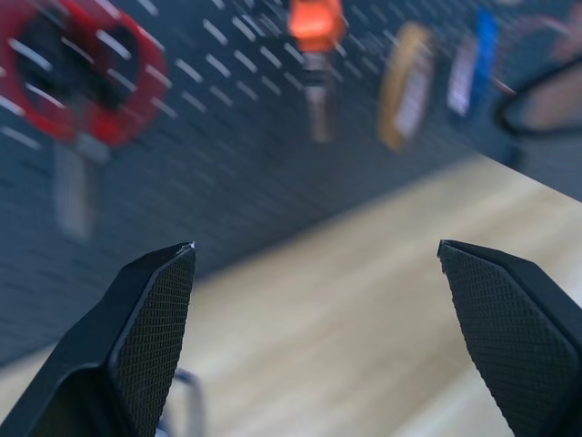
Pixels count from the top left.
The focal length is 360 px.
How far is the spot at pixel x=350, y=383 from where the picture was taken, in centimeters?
32.1 cm

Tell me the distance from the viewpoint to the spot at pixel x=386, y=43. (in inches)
13.4 in

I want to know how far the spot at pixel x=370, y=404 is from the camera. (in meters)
0.307 m

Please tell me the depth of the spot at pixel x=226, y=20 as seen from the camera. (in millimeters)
251 mm

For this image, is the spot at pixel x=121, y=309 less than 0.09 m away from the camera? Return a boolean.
true

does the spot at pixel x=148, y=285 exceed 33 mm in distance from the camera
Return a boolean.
true

